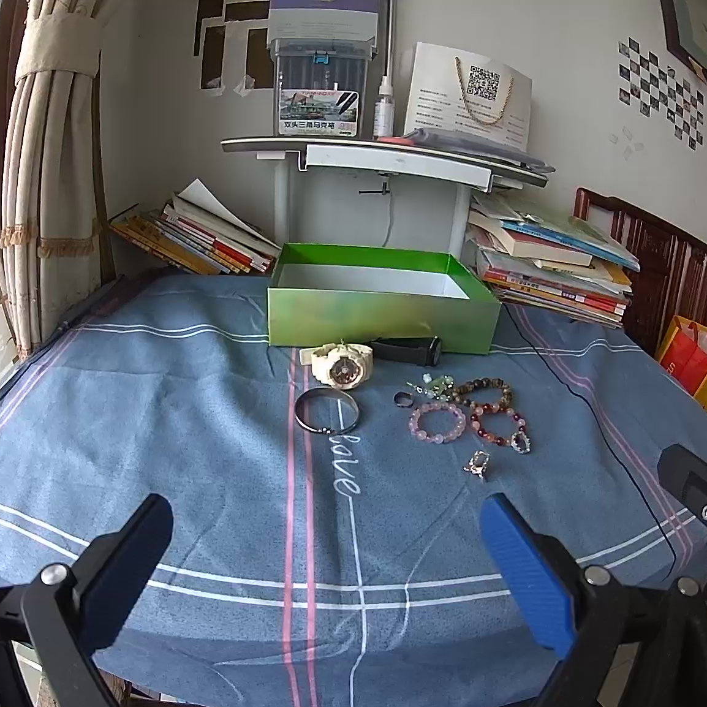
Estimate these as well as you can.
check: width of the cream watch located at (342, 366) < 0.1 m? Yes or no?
yes
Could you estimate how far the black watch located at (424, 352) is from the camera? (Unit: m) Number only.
0.399
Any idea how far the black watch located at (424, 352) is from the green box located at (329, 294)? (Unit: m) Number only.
0.120
